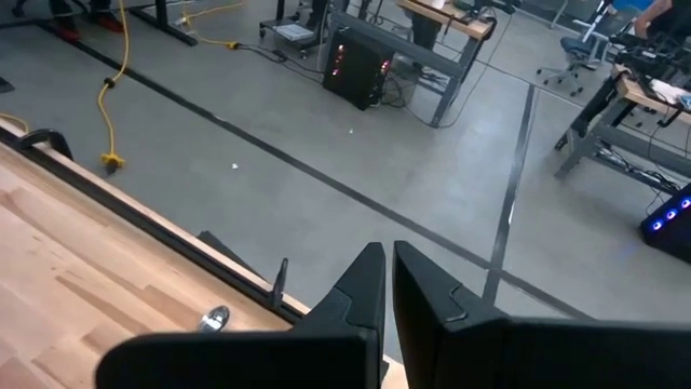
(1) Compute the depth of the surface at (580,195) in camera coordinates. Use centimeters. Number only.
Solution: 278.3
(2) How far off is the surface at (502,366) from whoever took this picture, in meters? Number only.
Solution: 0.040
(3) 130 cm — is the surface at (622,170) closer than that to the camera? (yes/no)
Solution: No.
